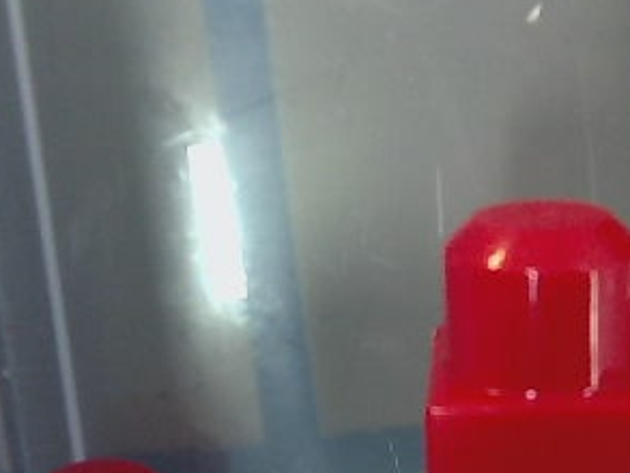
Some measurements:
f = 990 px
Question: Guess how far the surface at x=246, y=72 is from the lens. Use cm.
Answer: 18.6 centimetres

Question: Guess how far the surface at x=411, y=368 is from the lens. Use cm.
Answer: 19.4 centimetres

Question: Guess how far the surface at x=155, y=203 is from the lens. Use cm.
Answer: 19.2 centimetres

Question: Guess how far the surface at x=115, y=347 is from the lens. Use cm.
Answer: 19.9 centimetres

Question: Guess how far the surface at x=394, y=183 is from the lens. Use cm.
Answer: 18.7 centimetres

